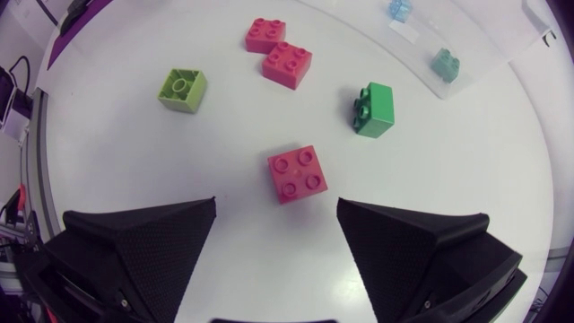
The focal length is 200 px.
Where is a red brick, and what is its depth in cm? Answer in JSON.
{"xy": [296, 175], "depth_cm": 12.9}
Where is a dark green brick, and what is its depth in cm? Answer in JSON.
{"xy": [375, 109], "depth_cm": 12.8}
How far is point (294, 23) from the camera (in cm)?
19.4
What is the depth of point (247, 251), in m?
0.13
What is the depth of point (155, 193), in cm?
14.4
